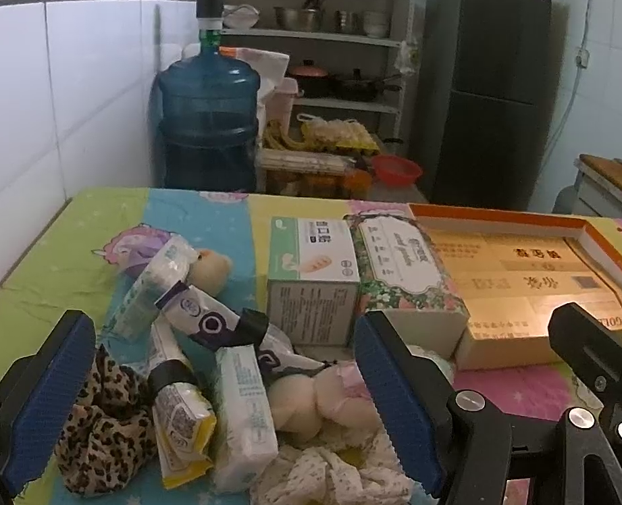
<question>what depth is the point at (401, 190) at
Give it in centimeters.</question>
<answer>From the lens, the point at (401, 190) is about 134.3cm away.</answer>
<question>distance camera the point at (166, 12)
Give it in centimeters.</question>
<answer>The point at (166, 12) sits 96.7cm from the camera.</answer>
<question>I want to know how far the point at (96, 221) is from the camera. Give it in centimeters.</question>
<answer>The point at (96, 221) appears at a camera distance of 44.1cm.</answer>
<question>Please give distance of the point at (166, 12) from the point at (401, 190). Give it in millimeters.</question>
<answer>The point at (166, 12) and the point at (401, 190) are 911mm apart.</answer>
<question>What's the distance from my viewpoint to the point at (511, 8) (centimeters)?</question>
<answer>The point at (511, 8) sits 164.0cm from the camera.</answer>
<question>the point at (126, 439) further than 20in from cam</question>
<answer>no</answer>
